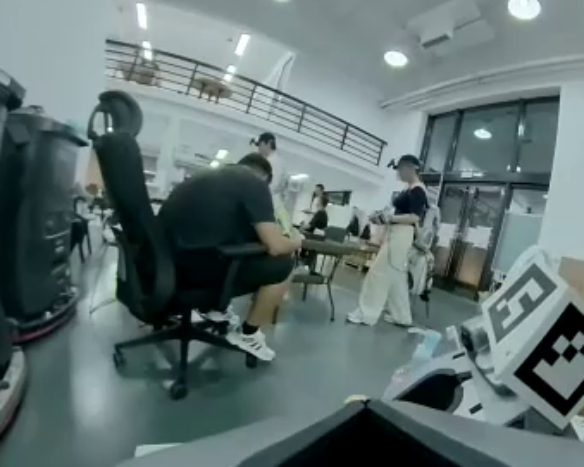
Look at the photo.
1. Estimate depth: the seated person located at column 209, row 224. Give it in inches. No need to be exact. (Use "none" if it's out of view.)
41 inches.
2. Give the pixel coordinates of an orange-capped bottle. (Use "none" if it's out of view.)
none
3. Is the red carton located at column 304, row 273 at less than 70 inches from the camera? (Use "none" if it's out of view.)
none
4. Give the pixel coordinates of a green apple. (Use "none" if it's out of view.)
none
